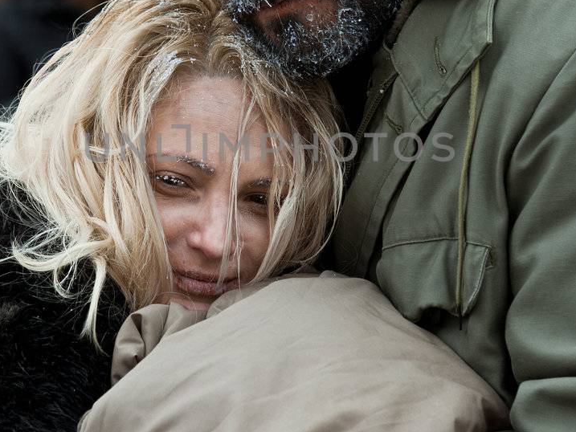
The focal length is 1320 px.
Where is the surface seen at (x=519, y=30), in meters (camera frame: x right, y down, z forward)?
(0.28, -0.22, 1.58)

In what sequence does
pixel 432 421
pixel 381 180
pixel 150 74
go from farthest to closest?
pixel 150 74 > pixel 381 180 > pixel 432 421

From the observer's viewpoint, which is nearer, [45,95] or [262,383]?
[262,383]

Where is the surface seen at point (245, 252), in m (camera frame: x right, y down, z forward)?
(-0.07, 0.06, 2.05)

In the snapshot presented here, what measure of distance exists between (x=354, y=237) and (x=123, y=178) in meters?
0.39

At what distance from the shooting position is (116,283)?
192 cm

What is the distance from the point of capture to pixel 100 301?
188 centimetres

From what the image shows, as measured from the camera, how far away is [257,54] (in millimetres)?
2041

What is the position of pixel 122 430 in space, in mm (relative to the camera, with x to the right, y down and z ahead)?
(-195, 252, 1564)

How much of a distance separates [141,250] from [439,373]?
0.58m

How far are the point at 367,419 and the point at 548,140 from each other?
1.24 ft

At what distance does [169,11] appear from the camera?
2218 mm

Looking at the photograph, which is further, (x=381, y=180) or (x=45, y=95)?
(x=45, y=95)

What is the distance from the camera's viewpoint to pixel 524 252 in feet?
5.05

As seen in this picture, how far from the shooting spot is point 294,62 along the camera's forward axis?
1896 mm

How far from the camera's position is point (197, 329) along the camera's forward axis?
165 cm

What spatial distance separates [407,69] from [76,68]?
27.2 inches

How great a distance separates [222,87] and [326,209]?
0.26 m

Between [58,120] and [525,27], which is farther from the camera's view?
[58,120]

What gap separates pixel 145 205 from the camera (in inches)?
78.5

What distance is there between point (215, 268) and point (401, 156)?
1.45ft

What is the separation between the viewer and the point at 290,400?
150cm

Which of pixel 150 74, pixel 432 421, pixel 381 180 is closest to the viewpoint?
pixel 432 421
